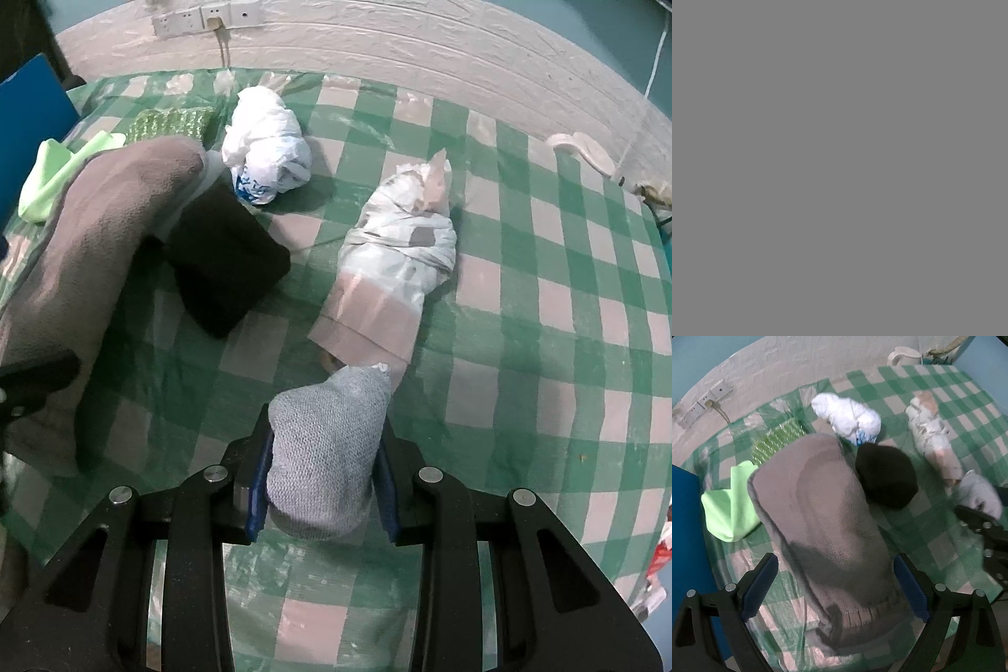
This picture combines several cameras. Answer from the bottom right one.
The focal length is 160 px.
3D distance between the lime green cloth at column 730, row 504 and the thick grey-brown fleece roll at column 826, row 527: 132 mm
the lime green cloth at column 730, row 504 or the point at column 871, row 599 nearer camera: the point at column 871, row 599
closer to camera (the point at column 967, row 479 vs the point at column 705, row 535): the point at column 967, row 479
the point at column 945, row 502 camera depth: 164 mm
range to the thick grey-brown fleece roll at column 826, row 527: 120 mm
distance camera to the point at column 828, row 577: 110 mm
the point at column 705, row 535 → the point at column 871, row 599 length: 245 mm
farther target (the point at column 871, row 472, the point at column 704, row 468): the point at column 704, row 468
